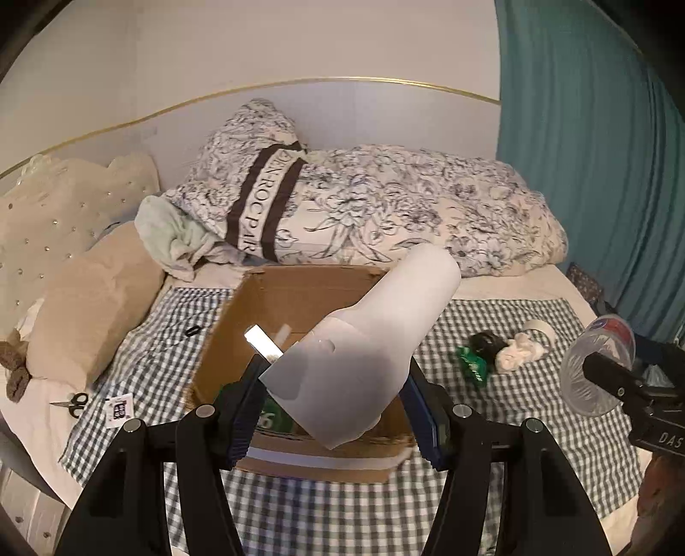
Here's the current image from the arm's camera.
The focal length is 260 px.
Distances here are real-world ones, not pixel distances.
> From pixel (319, 282), how far is pixel (280, 263)?
About 237mm
> From pixel (200, 397), how far is pixel (307, 484)?
About 175mm
> From pixel (348, 227), how far is pixel (400, 342)?
About 513mm
> Compute the depth of pixel (307, 484) in camera coordinates.
About 272mm
> Give the depth of pixel (400, 342) relative to the camera.
About 90mm
